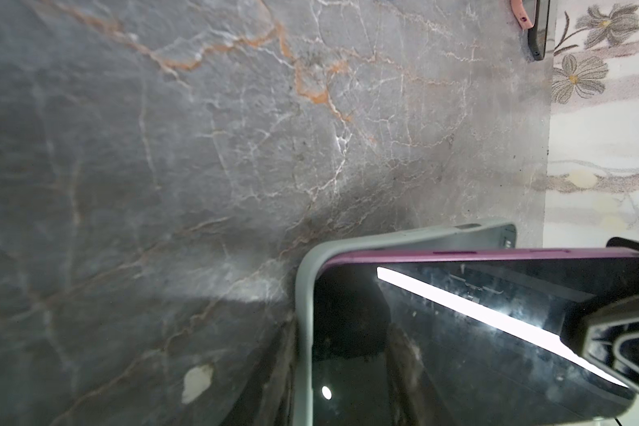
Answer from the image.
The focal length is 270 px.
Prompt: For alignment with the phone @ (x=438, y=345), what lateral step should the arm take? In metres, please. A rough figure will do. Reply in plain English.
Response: Should be 0.04 m right.

